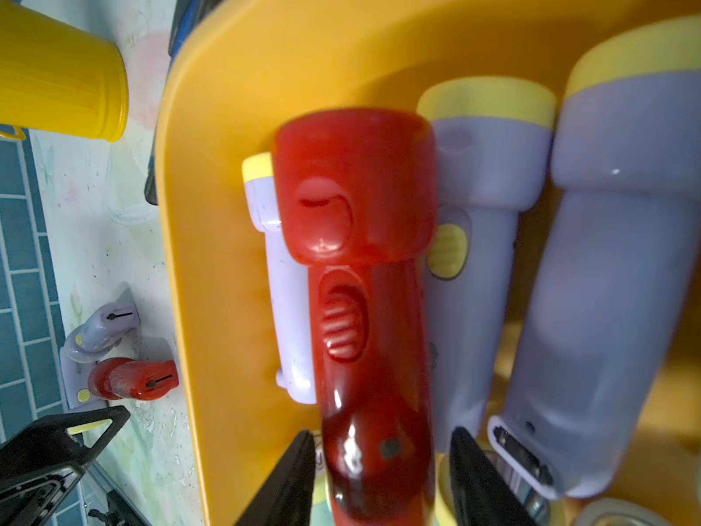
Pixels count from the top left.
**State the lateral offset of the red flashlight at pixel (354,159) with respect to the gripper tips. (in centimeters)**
Left by 0.5 cm.

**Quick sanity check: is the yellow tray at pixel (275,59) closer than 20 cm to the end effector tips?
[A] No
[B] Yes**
B

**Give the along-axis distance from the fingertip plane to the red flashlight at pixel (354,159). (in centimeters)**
0.9 cm.

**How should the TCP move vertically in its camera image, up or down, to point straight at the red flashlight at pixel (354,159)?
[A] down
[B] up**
B

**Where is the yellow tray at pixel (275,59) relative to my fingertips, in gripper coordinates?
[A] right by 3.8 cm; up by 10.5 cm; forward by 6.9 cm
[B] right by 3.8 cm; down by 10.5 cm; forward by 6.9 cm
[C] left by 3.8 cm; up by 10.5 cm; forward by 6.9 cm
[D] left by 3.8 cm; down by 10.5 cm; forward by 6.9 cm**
C

